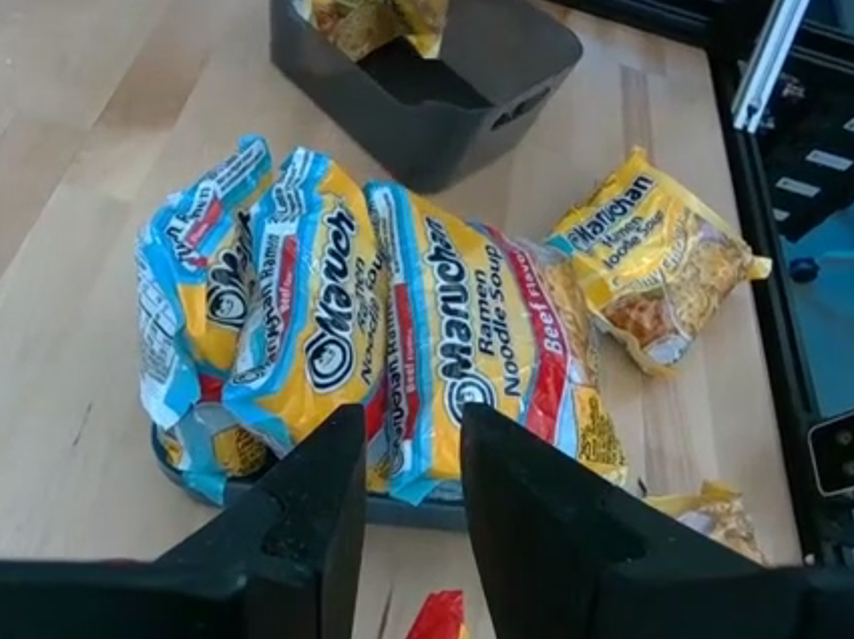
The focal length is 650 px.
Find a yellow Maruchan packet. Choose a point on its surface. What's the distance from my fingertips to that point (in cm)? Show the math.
Where the fingertips would meet: pixel (410, 428), depth: about 11.0 cm
Yellow Maruchan packet: pixel (662, 258), depth: about 41.1 cm
Forward = object depth - fingertip depth = 41.1 - 11.0 = 30.1 cm
Right of the fingertips: about 18.8 cm
Down from the fingertips: about -5.5 cm
Distance = sqrt(forward^2 + right^2 + down^2) = sqrt(30.1^2 + 18.8^2 + (-5.5)^2) = 35.9 cm
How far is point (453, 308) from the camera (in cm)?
25.0
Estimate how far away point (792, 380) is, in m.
0.42
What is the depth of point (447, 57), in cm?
50.8
